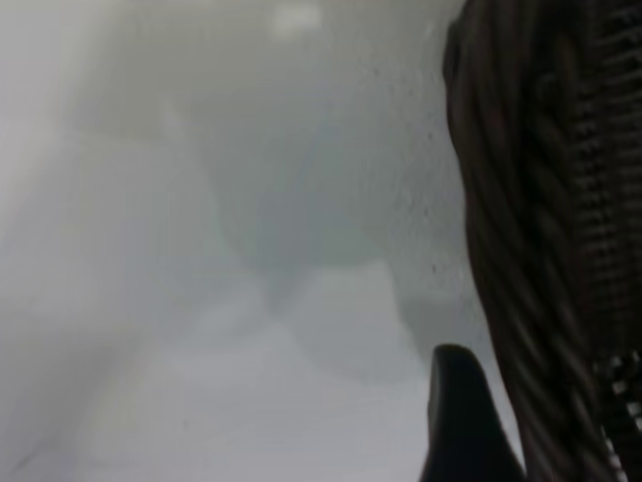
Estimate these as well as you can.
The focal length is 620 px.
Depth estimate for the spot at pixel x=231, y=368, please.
230 mm
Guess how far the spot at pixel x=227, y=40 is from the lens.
189 mm
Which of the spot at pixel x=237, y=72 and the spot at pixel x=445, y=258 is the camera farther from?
the spot at pixel x=445, y=258
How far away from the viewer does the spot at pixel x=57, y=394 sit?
223 mm
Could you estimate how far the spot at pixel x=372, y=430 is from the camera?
250 mm
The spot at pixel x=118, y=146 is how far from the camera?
196 mm
